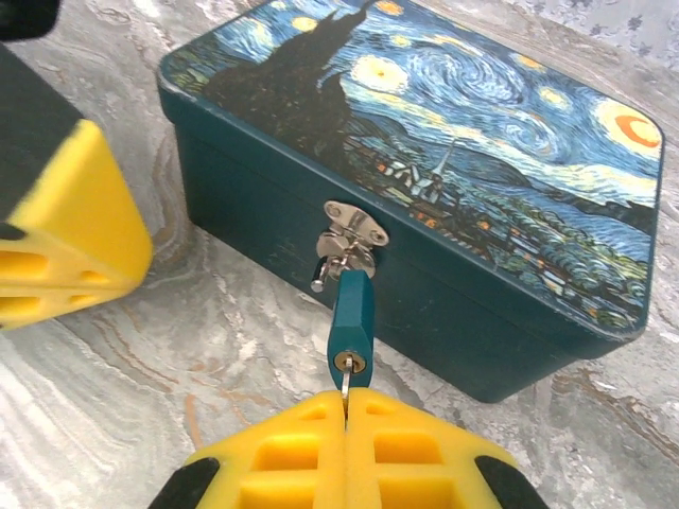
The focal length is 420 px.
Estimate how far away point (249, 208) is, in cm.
16.0
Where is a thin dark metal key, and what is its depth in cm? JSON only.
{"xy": [345, 380], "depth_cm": 10.2}
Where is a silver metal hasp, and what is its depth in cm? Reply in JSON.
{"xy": [350, 233], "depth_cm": 13.8}
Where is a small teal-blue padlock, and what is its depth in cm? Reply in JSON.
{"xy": [351, 316], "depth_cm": 10.6}
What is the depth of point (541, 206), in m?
0.134
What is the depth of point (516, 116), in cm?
16.0
